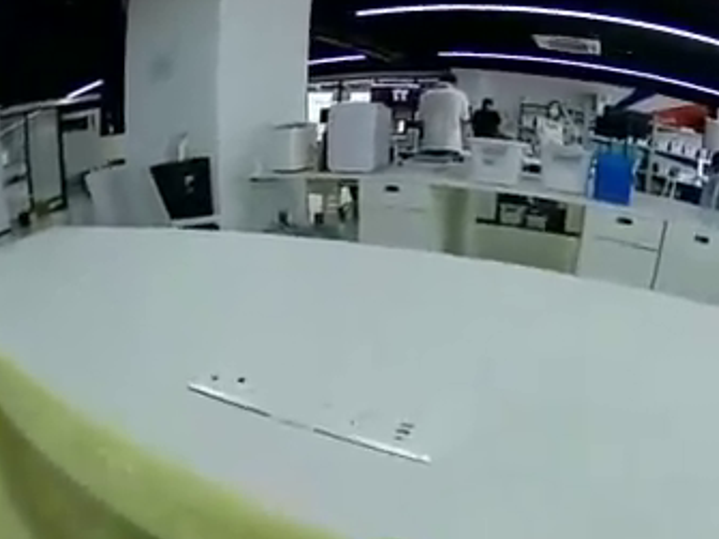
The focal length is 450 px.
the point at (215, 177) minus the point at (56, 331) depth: 2.1 meters
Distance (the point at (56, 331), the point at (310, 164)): 2.2 meters
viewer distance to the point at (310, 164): 2.7 meters
